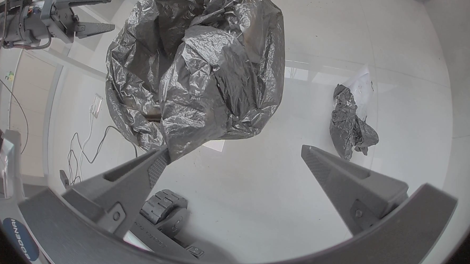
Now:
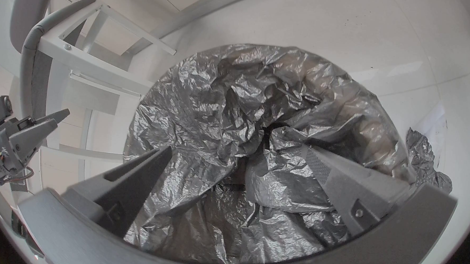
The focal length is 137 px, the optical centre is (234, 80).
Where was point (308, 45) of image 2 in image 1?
hidden
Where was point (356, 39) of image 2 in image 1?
[311, 15]
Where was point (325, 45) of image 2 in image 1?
[285, 13]
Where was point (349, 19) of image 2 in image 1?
[312, 1]
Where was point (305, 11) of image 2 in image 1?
out of view
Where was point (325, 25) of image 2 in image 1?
[292, 1]
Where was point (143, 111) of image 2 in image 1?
out of view
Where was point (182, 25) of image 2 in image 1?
out of view
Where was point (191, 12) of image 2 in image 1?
out of view
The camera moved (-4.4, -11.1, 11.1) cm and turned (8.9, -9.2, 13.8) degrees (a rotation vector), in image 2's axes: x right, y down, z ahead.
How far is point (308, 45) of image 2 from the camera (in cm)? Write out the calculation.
In image 1: hidden, so can't triangulate
Estimated depth ≈ 32.2 cm
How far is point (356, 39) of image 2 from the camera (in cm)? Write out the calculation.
In image 1: (311, 15)
Lens distortion: too large to triangulate
Estimated depth ≈ 26.0 cm
